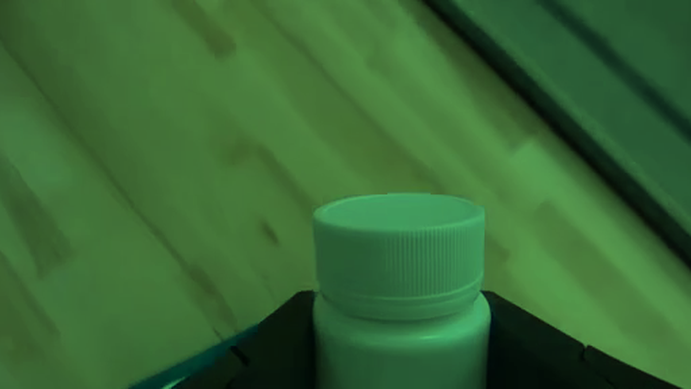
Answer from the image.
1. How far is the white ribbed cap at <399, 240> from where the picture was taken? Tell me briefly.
Estimated at 3.0in.
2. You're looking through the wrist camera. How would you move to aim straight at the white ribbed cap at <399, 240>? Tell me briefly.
Roughly 0.2in left and 1.1in up.
